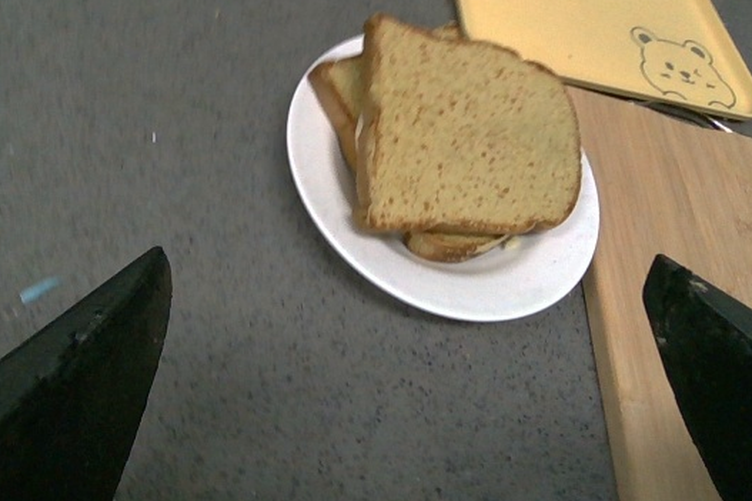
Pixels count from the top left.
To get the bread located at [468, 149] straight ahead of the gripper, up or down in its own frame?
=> Down.
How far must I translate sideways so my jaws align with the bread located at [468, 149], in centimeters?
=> 5.3 cm right.
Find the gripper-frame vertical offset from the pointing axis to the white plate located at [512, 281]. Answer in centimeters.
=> 14.3 cm down.
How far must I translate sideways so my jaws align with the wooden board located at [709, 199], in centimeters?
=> 25.7 cm right.
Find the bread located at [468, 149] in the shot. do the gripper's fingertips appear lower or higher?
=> Lower.
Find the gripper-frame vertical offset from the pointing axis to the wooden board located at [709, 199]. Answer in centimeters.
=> 16.4 cm down.
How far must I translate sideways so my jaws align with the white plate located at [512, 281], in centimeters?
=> 7.9 cm right.
